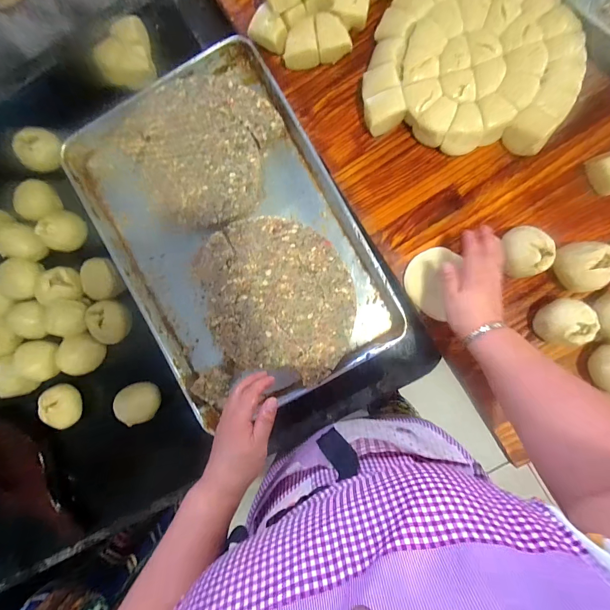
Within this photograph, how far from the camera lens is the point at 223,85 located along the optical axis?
0.542 m

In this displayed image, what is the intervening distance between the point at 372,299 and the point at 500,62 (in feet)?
1.357

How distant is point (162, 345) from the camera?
564 mm

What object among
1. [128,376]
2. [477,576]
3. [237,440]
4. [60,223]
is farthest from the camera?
[128,376]

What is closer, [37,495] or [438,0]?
[438,0]

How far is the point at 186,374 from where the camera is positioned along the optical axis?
1.911ft

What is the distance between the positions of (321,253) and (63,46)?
2.338 feet

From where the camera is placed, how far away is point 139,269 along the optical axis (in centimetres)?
60.4

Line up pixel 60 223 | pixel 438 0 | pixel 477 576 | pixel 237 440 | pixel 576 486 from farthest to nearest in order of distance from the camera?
1. pixel 60 223
2. pixel 438 0
3. pixel 237 440
4. pixel 576 486
5. pixel 477 576

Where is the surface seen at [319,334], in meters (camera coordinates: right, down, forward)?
(0.024, 0.049, 0.535)

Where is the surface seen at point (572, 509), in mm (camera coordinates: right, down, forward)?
(251, 191, 303)

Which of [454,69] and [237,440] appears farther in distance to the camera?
[454,69]

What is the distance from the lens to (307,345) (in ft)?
1.770

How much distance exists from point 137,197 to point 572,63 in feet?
2.525

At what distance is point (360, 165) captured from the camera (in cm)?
54.7

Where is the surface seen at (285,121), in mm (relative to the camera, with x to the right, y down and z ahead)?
(-35, -335, 575)

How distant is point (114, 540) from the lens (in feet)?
2.559

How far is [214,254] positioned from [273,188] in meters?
0.169

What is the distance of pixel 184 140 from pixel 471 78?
0.474 meters

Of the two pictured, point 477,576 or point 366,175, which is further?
point 366,175

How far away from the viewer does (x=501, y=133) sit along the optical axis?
0.507 m

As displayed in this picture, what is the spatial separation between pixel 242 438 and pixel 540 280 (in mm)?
524

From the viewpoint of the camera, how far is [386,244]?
54.1 cm
